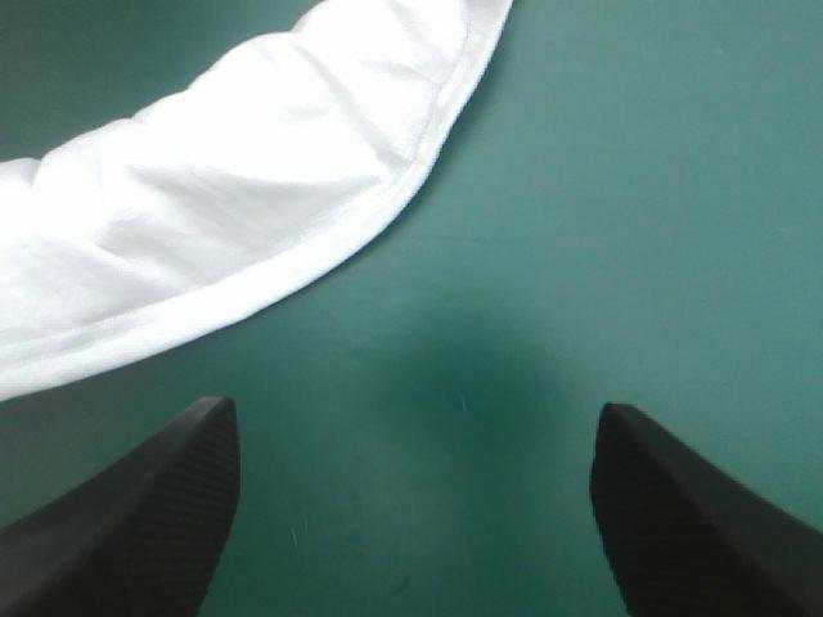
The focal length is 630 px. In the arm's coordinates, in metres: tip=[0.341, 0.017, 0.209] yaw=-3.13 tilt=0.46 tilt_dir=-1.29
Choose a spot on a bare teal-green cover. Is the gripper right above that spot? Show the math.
Bare teal-green cover: at (619, 193)
Going straight down, the gripper lands at: (454, 388)
Gap right in the image ≈ 0.063 m
Gap up in the image ≈ 0.077 m
Image right, in the arm's axes = (cos(yaw), sin(yaw)) = (cos(-3.13), sin(-3.13)) = (-1.000, -0.012)
Image up, in the arm's axes = (-sin(yaw), cos(yaw)) = (0.012, -1.000)
Move = gap right × image right + gap up × image up = 0.063 × (-1.000, -0.012) + 0.077 × (0.012, -1.000) = (-0.062, -0.078) m
New position = tip + move = (0.341, 0.017) + (-0.062, -0.078) = (0.279, -0.061) m
Length of the move = √((-0.062)² + (-0.078)²) = 0.100 m
Lined up (within 0.02 m)? 0.100 ≥ 0.02, so no
